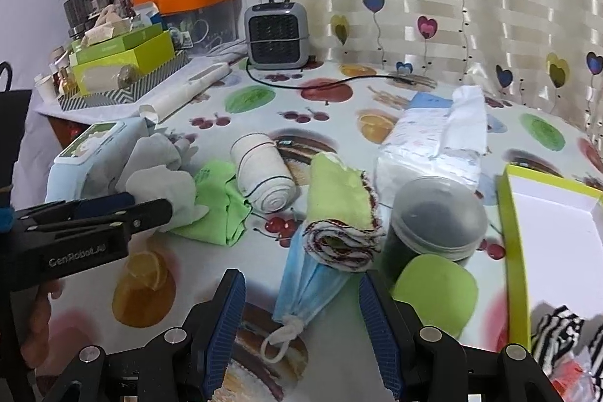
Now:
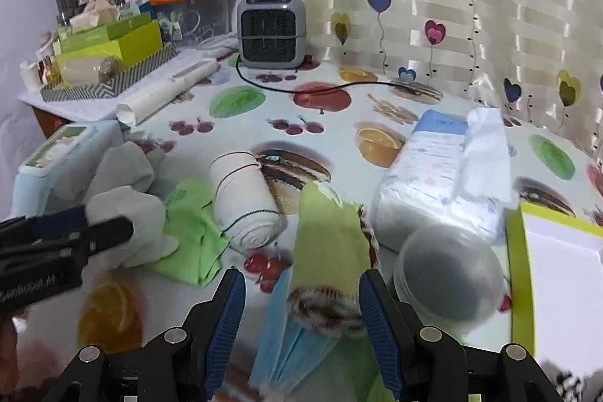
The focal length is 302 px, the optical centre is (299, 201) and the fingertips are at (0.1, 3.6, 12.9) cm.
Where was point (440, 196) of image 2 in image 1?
[427, 153]
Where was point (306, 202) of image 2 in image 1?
[316, 166]
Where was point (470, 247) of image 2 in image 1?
[455, 194]
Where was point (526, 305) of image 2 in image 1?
[516, 252]
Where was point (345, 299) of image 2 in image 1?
[351, 230]
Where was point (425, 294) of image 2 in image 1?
[417, 228]
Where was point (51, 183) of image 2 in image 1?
[87, 170]
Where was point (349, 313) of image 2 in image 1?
[356, 245]
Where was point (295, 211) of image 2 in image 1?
[307, 182]
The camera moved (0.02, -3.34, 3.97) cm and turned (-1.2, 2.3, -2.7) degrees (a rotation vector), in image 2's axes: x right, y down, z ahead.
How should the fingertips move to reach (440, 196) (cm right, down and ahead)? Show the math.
Match in image 1: (427, 153)
Lens distortion: small
Corrected for the turn = (427, 153) rotated by (1.2, -2.3, 2.7) degrees = (416, 153)
Parallax in y = 153 - 196 = -43 px
Pixels from centre = 153 - 201 = -48 px
Depth = (focal length · move down - pixels from centre · move ahead) / parallax = (302 · (-3.34) - (-48) · 3.97) / (-43) = (-1008.68 - (-190.56)) / (-43) = -818.12 / (-43) = 19.0 cm
Right of the camera ≈ 9.7 cm
Down from the camera ≈ -0.4 cm
Offset = (right, down, depth) - fingertips = (9.7, -0.4, 19.0) - (0.1, 3.6, 12.9) = (9.6, -4.0, 6.1) cm
Between the fingers? no
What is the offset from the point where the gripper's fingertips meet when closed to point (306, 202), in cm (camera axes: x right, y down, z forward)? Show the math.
Match in image 1: (316, 166)
Lens distortion: small
Corrected for the turn = (316, 166) rotated by (1.2, -2.3, 2.7) degrees = (306, 160)
Parallax in y = 160 - 202 = -42 px
Pixels from centre = 160 - 201 = -41 px
Depth = (focal length · move down - pixels from centre · move ahead) / parallax = (302 · (-3.34) - (-41) · 3.97) / (-42) = (-1008.68 - (-162.77)) / (-42) = -845.91 / (-42) = 20.1 cm
Right of the camera = (x - centre x) · depth / focal length = (306 - 299) · 20.1 / 302 = 0.5 cm
Down from the camera = (y - centre y) · depth / focal length = (202 - 201) · 20.1 / 302 = 0.1 cm
Offset = (right, down, depth) - fingertips = (0.5, 0.1, 20.1) - (0.1, 3.6, 12.9) = (0.4, -3.5, 7.2) cm
Between the fingers? no
